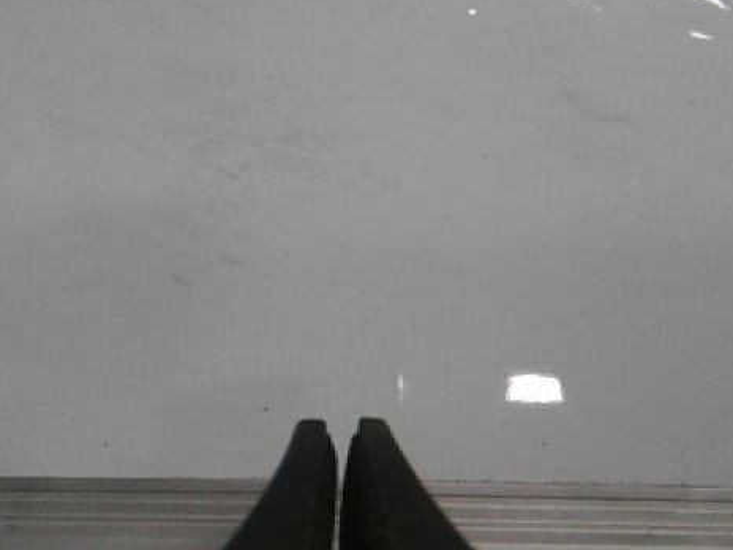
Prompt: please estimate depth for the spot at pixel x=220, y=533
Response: 6.7 inches

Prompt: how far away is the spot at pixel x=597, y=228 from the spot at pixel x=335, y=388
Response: 2.7 inches

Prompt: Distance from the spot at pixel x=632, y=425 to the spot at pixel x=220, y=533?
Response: 3.7 inches

